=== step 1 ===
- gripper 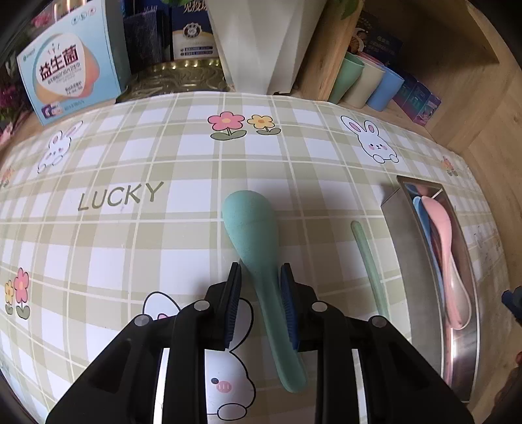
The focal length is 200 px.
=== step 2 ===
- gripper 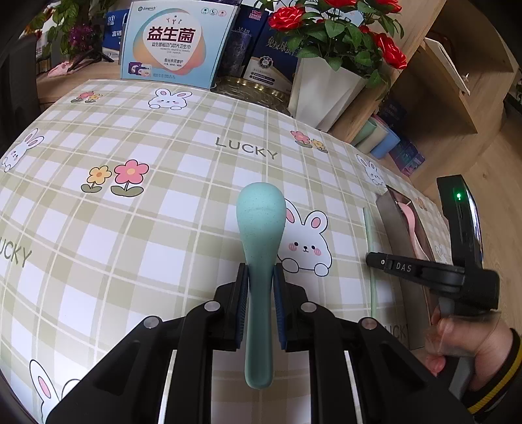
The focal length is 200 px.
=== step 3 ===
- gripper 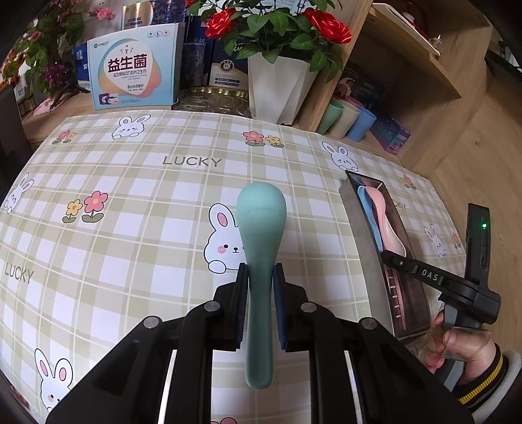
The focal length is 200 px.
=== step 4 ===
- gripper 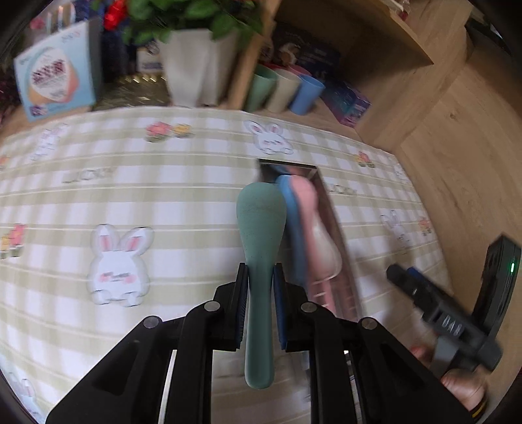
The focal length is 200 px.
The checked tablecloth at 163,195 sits 23.0 cm from the camera.
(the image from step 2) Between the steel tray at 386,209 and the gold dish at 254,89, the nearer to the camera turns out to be the steel tray.
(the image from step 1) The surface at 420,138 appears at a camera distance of 29.7 cm.
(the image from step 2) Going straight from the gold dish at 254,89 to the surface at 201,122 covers 34.2 cm.
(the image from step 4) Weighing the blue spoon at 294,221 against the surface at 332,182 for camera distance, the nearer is the blue spoon at 294,221.
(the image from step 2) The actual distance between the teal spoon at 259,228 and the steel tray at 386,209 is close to 28.1 cm.
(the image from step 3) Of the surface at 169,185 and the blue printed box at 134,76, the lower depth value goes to the surface at 169,185.
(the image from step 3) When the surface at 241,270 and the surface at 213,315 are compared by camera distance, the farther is the surface at 241,270.
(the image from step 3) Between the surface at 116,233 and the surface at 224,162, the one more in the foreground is the surface at 116,233.
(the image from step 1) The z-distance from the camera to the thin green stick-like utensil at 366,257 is 14.8 cm.
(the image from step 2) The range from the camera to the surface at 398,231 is 26.3 cm.
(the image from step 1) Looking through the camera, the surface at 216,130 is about 19.5 cm away.
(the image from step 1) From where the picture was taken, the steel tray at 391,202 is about 16.0 cm away.
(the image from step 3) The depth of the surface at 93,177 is 22.9 cm.
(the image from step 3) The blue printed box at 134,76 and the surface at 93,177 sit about 32.5 cm from each other.
